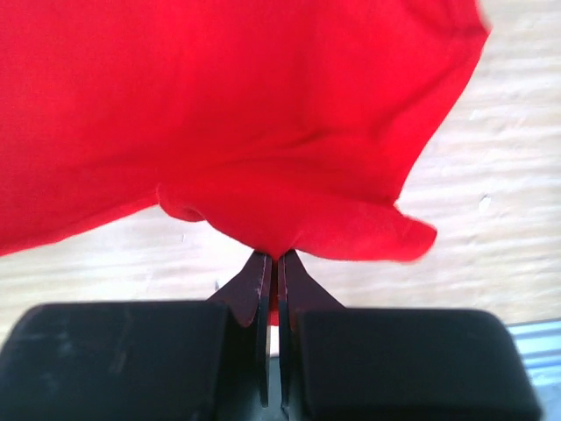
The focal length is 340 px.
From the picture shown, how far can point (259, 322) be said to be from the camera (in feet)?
0.219

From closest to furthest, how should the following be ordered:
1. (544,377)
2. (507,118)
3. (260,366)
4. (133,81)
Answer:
(260,366) < (133,81) < (507,118) < (544,377)

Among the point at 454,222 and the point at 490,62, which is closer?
the point at 490,62

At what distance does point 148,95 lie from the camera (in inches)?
11.12

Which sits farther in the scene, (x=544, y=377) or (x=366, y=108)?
(x=544, y=377)

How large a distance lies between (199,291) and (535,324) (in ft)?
1.276

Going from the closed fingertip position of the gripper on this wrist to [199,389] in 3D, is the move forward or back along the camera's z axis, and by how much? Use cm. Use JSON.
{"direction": "back", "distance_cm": 11.7}

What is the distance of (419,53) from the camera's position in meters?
0.285

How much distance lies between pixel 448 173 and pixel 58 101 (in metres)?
0.355

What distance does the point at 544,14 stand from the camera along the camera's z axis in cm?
29.8

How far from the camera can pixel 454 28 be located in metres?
0.282

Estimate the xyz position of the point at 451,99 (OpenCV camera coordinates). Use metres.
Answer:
(0.149, -0.097, 0.299)

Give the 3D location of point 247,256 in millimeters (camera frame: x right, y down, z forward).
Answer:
(-34, 46, 340)

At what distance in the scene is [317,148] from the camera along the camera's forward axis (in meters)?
0.290

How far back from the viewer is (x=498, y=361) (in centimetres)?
3.1

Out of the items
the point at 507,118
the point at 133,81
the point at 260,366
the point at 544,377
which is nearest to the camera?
the point at 260,366

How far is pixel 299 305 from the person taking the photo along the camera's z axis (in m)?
0.081

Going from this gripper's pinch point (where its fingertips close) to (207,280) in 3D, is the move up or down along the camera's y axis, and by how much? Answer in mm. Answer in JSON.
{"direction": "down", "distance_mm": 52}

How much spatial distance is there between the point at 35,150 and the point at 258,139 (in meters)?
0.189

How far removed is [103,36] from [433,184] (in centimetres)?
31.7

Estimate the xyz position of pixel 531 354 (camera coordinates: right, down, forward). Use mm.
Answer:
(300, 174, 408)

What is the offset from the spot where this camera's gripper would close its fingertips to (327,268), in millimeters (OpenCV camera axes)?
(49, 42, 203)

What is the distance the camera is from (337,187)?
11.29 inches

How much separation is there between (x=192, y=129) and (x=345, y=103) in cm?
13.3

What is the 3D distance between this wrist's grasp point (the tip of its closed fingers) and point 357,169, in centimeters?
17.0

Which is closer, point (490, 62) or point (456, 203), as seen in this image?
point (490, 62)

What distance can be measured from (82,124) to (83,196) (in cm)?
6.2
